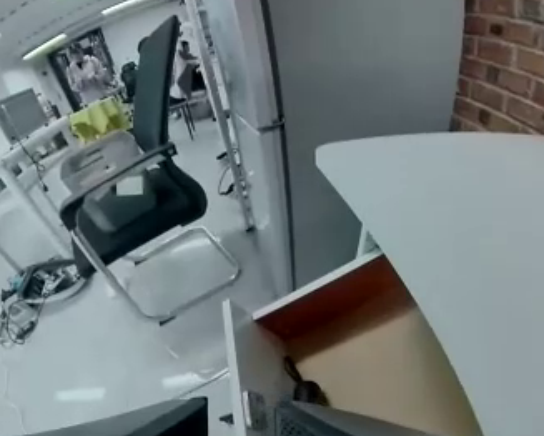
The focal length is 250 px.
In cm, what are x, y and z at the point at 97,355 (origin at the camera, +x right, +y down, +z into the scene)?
(-73.0, 54.8, 78.5)

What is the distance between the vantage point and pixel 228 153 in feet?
3.742

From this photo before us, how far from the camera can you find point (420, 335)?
0.301 meters

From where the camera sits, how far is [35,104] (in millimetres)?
1067

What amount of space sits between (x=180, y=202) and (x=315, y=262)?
498mm

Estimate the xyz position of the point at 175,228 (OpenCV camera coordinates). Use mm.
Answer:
(-551, 50, 1376)

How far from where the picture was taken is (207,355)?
808mm

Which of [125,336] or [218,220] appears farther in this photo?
[218,220]

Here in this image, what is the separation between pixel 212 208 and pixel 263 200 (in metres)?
0.921

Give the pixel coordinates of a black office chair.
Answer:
(142, 190)

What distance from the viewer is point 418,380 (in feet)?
0.854

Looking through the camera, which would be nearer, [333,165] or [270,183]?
[333,165]

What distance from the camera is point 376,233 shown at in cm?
16.2

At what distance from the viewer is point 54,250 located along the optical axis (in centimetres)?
138.6

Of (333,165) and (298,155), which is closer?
(333,165)

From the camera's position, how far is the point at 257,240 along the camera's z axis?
1318 millimetres

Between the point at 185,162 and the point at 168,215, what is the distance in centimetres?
162.4

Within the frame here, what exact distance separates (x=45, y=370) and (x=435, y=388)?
138.1cm
